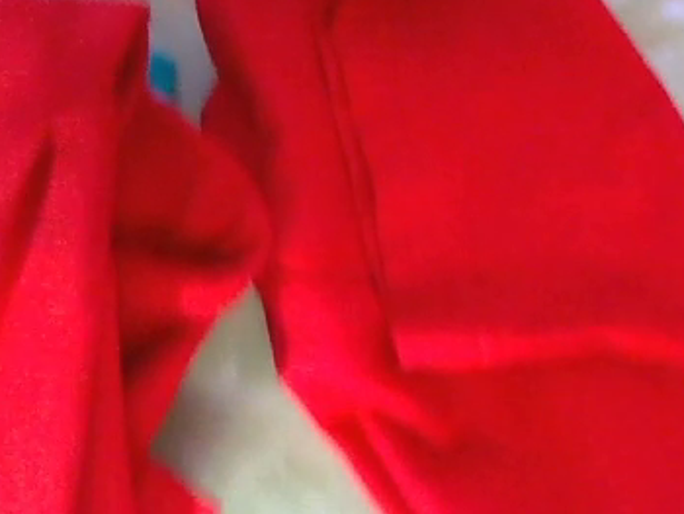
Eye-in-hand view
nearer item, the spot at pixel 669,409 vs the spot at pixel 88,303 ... the spot at pixel 88,303
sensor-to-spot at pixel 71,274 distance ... 14.5 cm
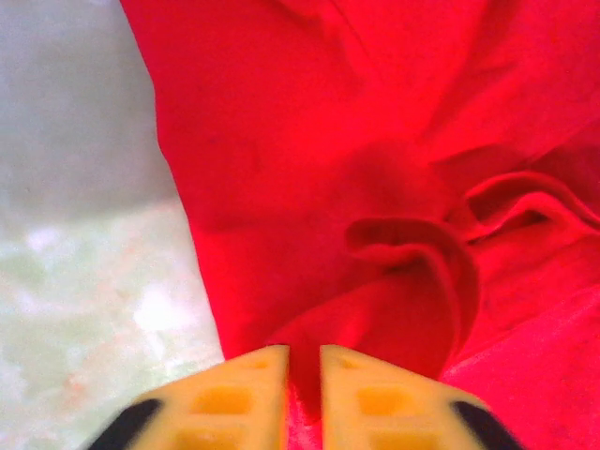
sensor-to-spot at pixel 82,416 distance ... 13.7 cm
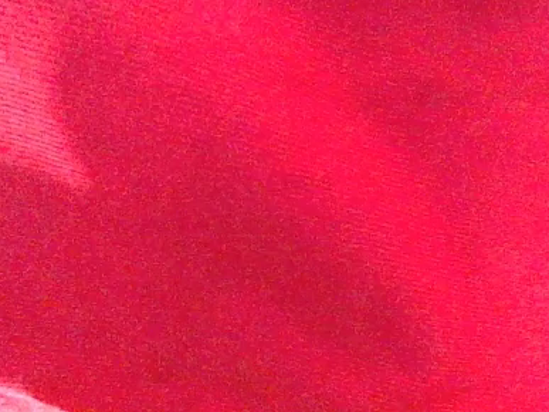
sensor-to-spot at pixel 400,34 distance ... 7.0 cm
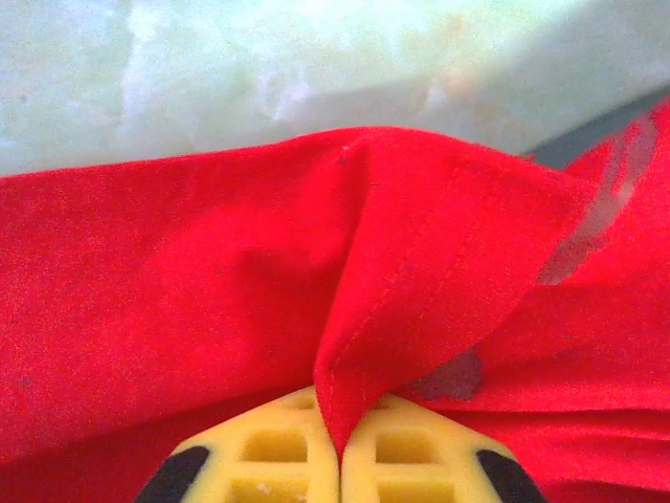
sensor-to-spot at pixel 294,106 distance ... 9.2 cm
